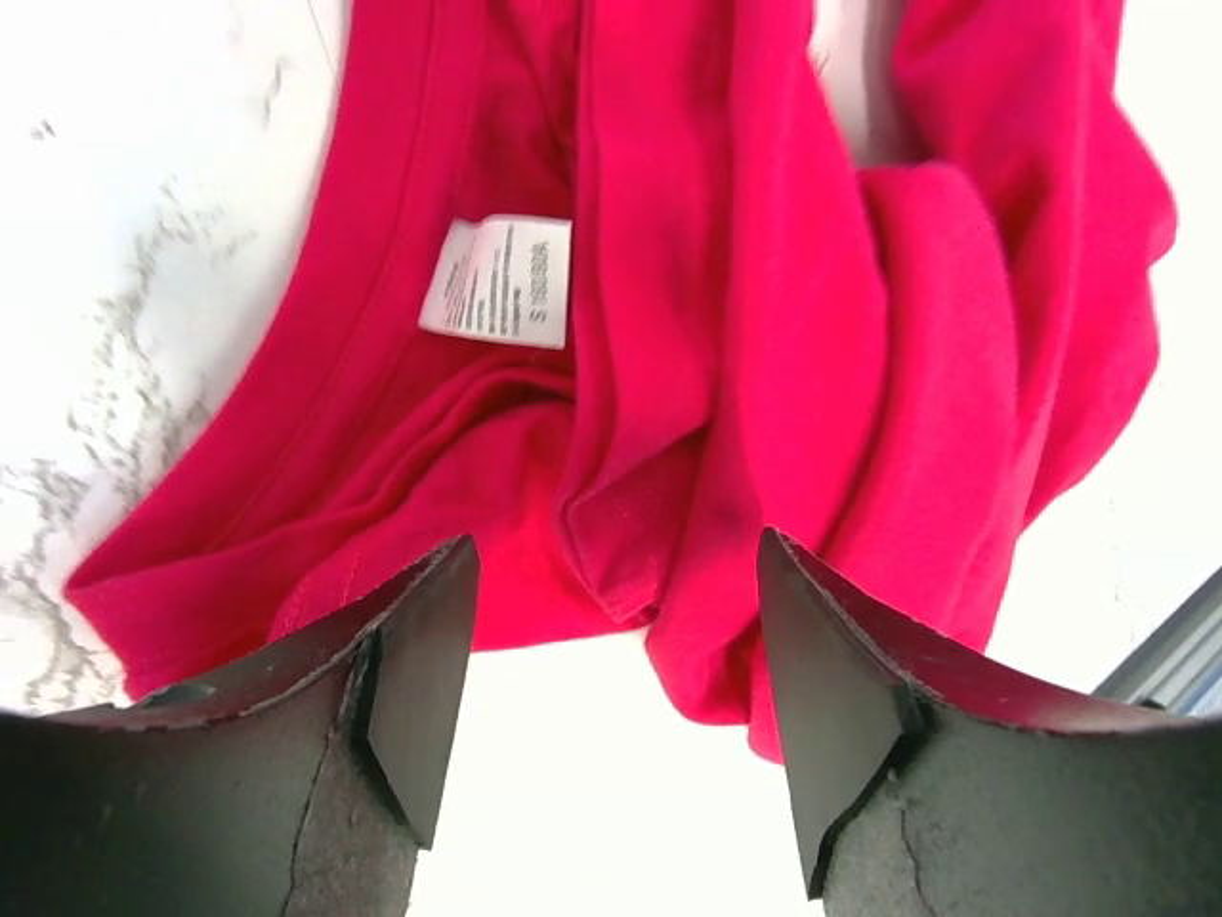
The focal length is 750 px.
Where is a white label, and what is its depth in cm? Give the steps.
Pixel: (499, 287)
Opposite edges: (490, 341), (506, 216)
Apparent span = sqrt((506 - 490)**2 + (341 - 216)**2) = 126 px
True span ~ 2.5 cm
Depth = focal length * true span / apparent span = 750 * 2.5 / 126 = 14.9 cm
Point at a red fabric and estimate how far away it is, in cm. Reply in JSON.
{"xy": [875, 362], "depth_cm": 14.8}
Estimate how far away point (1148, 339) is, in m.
0.269
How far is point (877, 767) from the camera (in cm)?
8.2
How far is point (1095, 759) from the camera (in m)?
0.045
